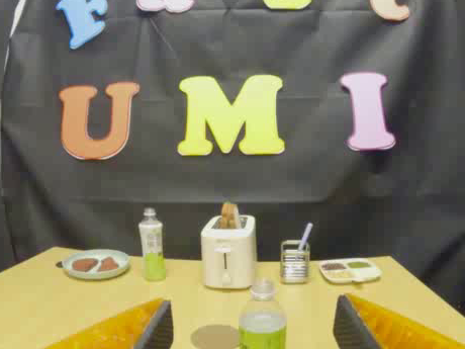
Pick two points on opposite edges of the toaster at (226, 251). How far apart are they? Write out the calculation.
Actual size ≈ 12.5 cm
Opposite edges: (201, 251), (256, 251)
Size in the image = 256 - 201 = 55 px
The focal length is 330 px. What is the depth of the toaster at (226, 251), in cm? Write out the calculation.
Distance = focal length × actual size / size in the image = 330 × 12.5 / 55 = 75.0 cm
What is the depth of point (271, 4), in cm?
102.9
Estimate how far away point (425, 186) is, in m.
0.980
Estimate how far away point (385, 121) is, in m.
0.995
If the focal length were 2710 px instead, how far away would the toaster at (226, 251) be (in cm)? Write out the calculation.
Distance = focal length × actual size / size in the image = 2710 × 12.5 / 55 = 615.9 cm
